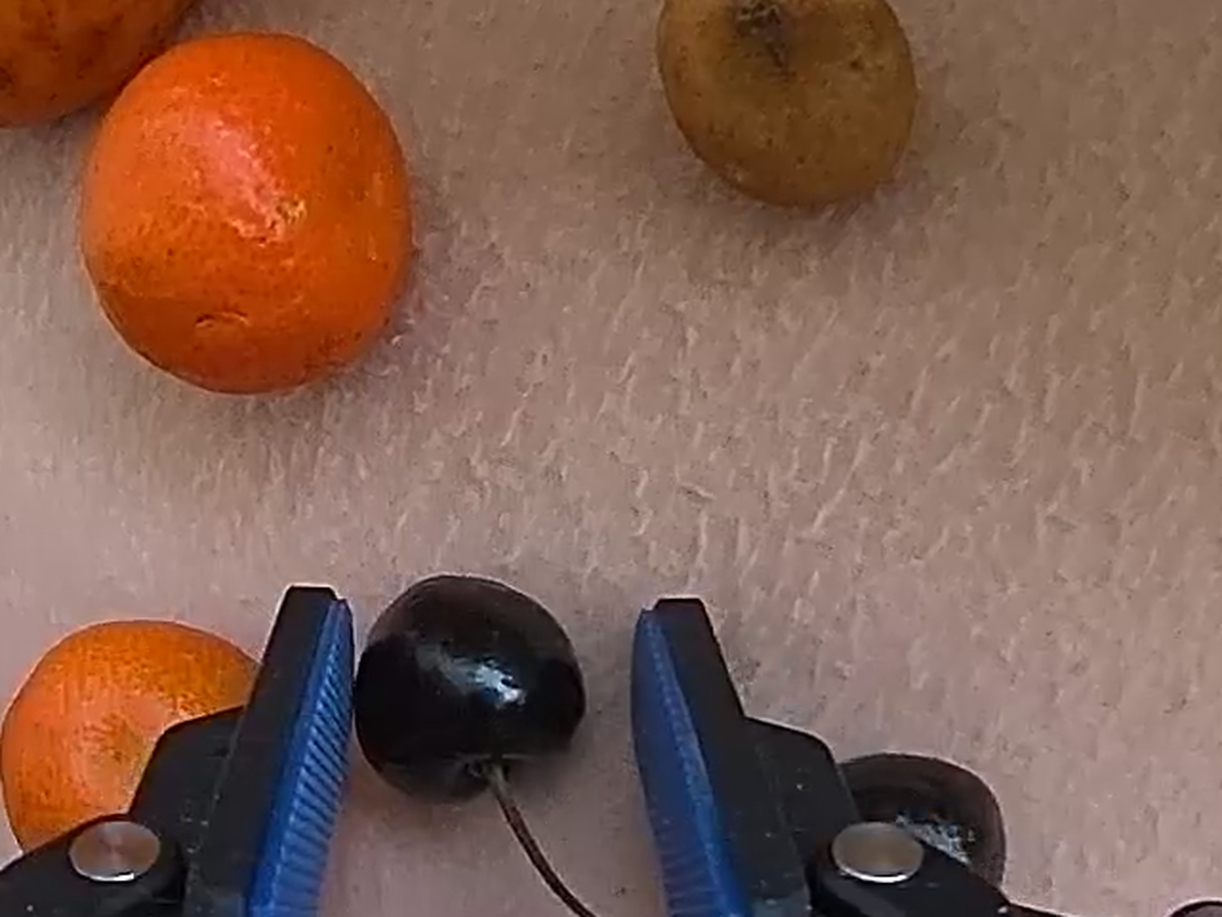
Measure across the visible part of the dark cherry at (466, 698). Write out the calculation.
Actual size ≈ 2.2 cm
Opposite edges: (414, 586), (500, 770)
Size in pixels = √((500 - 414)² + (770 - 586)²) = 203 px
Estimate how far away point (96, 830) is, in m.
0.079
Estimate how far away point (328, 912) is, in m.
0.133
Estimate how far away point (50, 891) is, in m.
0.072
